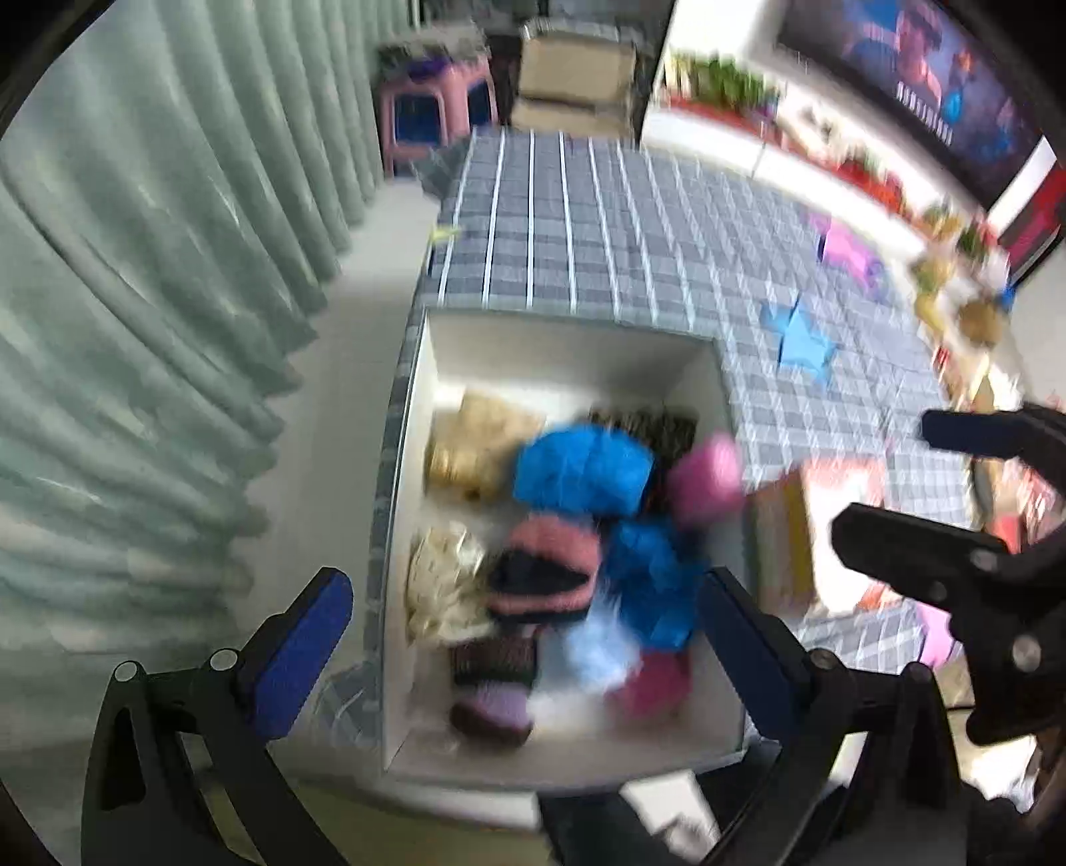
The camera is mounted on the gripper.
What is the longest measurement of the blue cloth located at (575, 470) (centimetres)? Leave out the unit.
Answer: 7.8
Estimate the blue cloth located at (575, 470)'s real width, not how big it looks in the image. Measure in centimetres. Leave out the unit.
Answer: 5.3
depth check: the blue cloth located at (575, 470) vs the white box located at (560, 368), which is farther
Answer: white box
